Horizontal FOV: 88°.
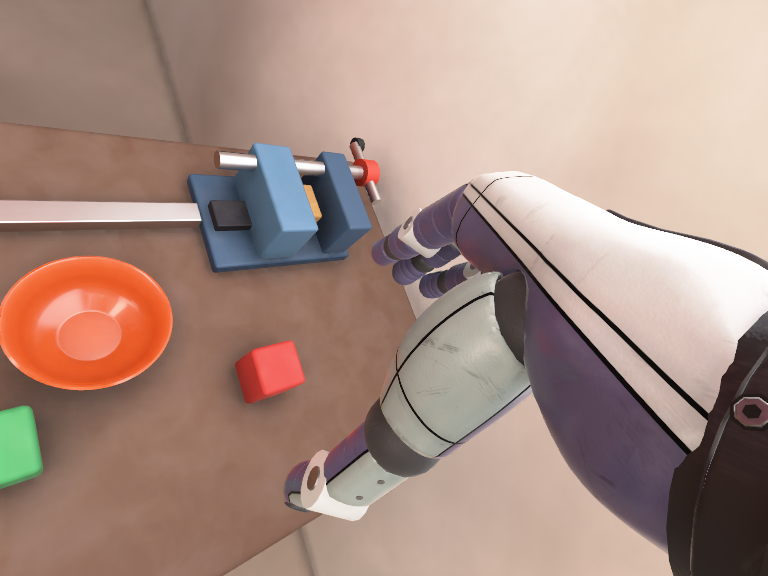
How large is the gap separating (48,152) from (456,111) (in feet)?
1.694

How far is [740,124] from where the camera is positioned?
0.377 meters

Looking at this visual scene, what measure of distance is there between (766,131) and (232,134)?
117.7 cm

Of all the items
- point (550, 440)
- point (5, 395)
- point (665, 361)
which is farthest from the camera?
point (550, 440)

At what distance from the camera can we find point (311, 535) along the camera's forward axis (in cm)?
112.9

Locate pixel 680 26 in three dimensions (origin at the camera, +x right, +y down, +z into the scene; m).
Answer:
(0.300, -0.265, 0.400)

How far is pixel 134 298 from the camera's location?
392 mm

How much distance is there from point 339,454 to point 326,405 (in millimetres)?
401

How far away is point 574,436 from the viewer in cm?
6.3

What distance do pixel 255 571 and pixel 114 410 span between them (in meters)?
0.961

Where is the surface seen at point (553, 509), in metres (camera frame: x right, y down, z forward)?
(0.245, 0.320, 0.570)

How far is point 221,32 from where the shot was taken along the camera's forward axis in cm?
113.6

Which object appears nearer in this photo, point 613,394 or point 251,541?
point 613,394

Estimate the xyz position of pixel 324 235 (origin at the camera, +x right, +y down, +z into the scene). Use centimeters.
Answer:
(-8.3, -7.3, 55.2)

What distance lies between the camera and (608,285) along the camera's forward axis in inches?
2.48

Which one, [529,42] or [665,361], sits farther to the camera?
[529,42]

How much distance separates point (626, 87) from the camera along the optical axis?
44.0cm

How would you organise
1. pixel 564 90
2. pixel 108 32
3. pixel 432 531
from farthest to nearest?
1. pixel 108 32
2. pixel 432 531
3. pixel 564 90

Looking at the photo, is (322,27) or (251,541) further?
(322,27)

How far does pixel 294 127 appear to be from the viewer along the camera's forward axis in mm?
927

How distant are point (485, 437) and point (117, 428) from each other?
1.668 feet

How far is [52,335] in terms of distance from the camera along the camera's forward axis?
0.353 metres

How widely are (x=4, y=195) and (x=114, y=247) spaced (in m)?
0.099
